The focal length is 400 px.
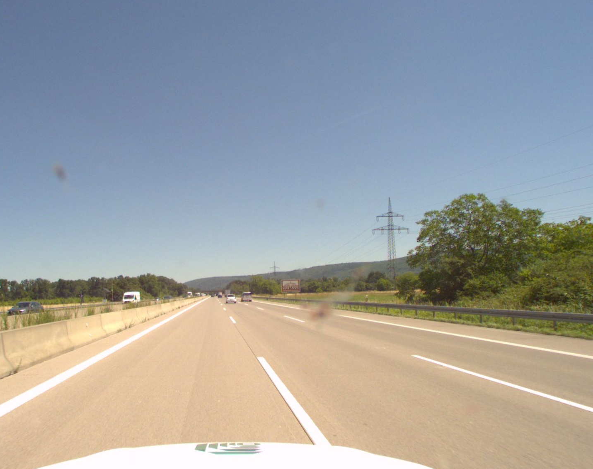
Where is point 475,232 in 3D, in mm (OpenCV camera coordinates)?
(14947, 117, 38774)

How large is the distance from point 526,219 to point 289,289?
4386 cm

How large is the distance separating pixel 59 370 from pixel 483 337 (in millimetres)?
13196

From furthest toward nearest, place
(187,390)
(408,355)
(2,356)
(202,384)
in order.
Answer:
(408,355) → (2,356) → (202,384) → (187,390)

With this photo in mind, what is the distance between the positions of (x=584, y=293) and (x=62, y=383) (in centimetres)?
2723

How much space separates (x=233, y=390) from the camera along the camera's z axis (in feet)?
19.7

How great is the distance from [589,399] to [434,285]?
1495 inches

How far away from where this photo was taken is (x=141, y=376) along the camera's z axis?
687cm

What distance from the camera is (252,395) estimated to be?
18.9 ft

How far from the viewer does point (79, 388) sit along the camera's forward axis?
230 inches

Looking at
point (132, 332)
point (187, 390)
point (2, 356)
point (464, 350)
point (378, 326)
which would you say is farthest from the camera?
point (378, 326)

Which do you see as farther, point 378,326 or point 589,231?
point 589,231

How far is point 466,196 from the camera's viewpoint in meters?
40.0

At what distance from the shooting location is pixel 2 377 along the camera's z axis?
250 inches

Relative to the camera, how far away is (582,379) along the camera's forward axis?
7.69m

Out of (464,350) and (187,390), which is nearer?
(187,390)

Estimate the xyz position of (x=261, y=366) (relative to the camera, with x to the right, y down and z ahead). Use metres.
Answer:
(-0.78, 2.76, 8.31)

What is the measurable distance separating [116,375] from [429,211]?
38.5 metres

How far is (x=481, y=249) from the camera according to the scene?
40167mm

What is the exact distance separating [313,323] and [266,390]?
14561mm

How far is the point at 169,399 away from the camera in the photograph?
5.40 m

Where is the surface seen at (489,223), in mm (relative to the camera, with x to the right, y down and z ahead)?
(15639, -610, 37830)

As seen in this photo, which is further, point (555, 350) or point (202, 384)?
point (555, 350)
